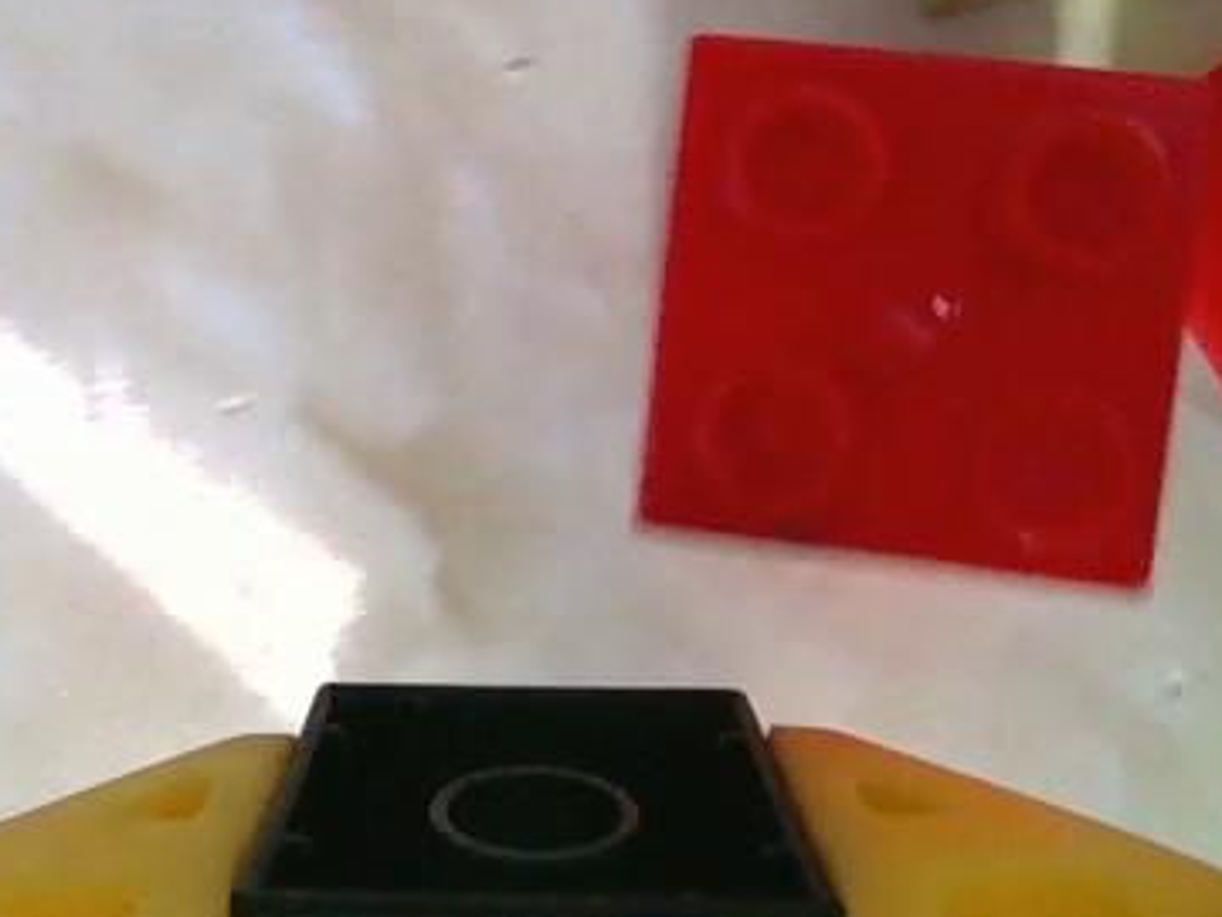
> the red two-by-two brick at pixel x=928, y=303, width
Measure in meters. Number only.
0.030
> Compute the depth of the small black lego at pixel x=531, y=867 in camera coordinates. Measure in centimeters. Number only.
7.6
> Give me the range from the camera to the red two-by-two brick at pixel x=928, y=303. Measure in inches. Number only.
3.1
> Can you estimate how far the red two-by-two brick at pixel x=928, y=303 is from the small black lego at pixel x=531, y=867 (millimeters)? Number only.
40
